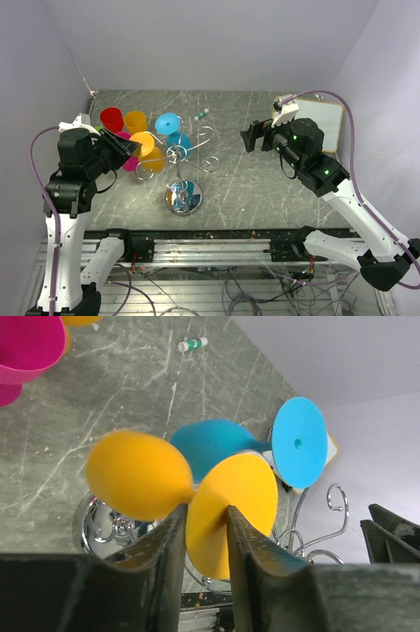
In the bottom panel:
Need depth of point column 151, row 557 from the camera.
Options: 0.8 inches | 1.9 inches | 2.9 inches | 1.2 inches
2.9 inches

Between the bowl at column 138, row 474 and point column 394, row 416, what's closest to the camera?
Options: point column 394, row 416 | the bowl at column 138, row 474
the bowl at column 138, row 474

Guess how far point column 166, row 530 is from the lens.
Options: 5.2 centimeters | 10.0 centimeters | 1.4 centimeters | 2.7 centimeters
10.0 centimeters

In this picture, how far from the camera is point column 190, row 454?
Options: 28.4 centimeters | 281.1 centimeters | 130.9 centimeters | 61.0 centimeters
28.4 centimeters

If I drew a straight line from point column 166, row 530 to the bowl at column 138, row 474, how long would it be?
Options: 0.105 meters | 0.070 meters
0.105 meters

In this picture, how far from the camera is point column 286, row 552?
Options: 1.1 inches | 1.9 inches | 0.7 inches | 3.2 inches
3.2 inches

